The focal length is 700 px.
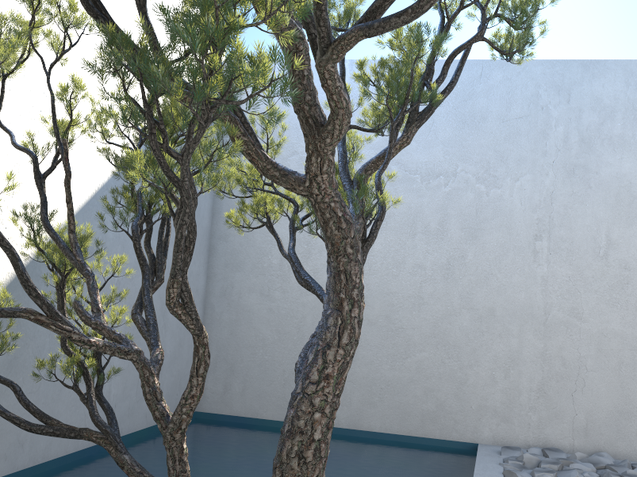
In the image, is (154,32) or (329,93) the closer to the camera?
(329,93)

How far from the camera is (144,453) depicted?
414cm

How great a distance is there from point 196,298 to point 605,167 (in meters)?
3.10

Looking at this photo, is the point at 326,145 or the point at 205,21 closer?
the point at 205,21

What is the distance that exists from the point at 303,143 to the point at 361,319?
10.9 ft

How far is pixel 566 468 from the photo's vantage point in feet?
13.7

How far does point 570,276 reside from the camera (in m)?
4.80

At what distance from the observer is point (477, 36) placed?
2594 millimetres

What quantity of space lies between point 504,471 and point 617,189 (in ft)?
6.92

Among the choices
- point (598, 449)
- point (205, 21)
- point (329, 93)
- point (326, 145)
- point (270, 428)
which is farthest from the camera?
point (270, 428)

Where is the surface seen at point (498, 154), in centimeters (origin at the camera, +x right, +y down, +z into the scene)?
(129, -60, 500)

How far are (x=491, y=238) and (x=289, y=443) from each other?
127 inches

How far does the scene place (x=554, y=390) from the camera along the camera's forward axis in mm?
4749

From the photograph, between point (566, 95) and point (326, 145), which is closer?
point (326, 145)

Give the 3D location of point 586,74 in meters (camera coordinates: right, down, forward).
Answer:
(1.88, -1.16, 4.90)

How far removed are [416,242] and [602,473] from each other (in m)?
1.97

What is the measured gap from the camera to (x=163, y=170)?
1875 millimetres

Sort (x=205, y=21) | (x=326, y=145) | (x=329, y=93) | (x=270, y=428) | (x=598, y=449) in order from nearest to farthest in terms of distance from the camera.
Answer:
(x=205, y=21), (x=329, y=93), (x=326, y=145), (x=598, y=449), (x=270, y=428)

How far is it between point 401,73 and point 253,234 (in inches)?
121

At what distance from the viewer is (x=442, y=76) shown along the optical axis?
8.75 ft

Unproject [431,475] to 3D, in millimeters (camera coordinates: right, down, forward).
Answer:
(664, 1393, 4039)

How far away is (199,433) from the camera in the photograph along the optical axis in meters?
4.80

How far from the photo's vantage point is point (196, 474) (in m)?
3.75
